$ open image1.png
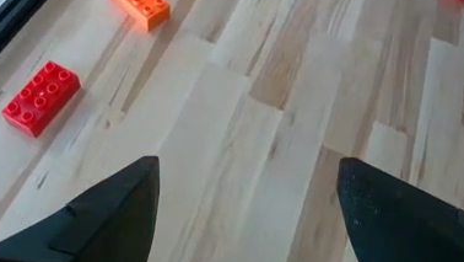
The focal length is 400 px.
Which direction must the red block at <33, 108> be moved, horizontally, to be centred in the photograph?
right
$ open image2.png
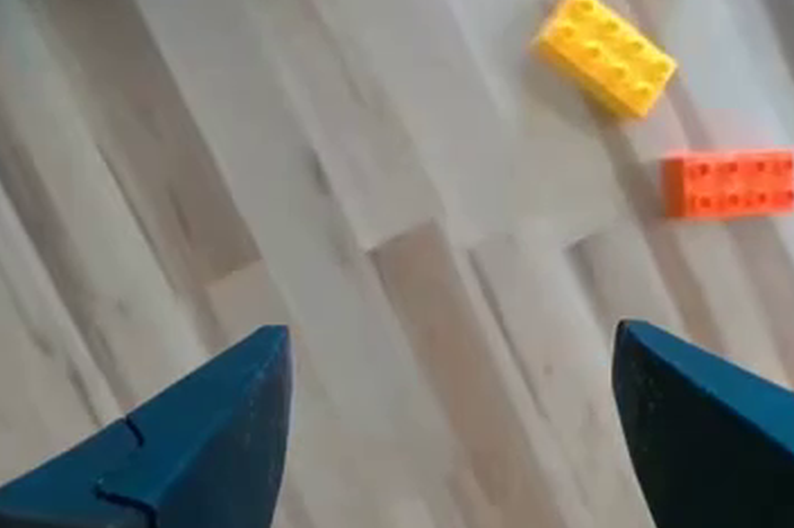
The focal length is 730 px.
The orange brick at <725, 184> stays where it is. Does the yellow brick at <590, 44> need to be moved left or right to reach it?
right
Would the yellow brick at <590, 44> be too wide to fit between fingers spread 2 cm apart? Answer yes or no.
yes
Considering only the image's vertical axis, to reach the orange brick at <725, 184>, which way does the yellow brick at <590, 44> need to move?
down
